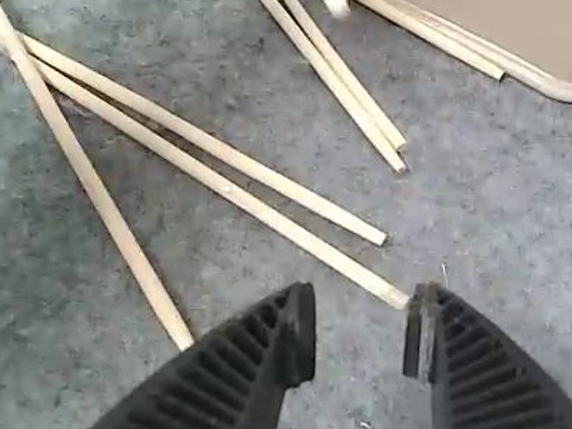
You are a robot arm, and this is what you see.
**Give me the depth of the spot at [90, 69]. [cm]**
Somewhere near 25.7 cm.

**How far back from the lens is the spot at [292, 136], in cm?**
That's 24.1 cm.

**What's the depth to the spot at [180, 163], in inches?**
Its depth is about 9.1 in.

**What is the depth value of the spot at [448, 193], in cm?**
Estimated at 22.6 cm.

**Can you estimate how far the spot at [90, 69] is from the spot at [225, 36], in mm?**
It comes to 54 mm.

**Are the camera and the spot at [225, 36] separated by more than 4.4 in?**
yes

